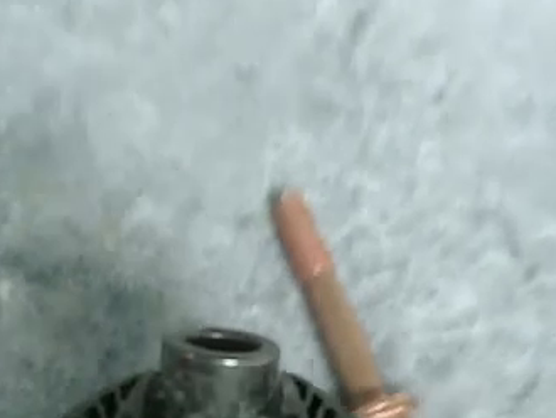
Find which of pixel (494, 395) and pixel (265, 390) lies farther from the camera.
Pixel (494, 395) is the more distant one.
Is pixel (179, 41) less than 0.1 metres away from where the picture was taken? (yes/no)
no
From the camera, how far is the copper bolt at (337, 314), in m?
It's 0.187 metres away.
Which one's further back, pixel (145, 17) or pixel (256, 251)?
Pixel (145, 17) lies farther out.
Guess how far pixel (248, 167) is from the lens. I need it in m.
That's 0.215 metres.
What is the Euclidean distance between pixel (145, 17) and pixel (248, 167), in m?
Somewhere around 0.064 metres.
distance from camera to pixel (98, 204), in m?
Its depth is about 0.205 metres.
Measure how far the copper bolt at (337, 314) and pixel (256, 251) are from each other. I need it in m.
About 0.029 metres, straight-line.
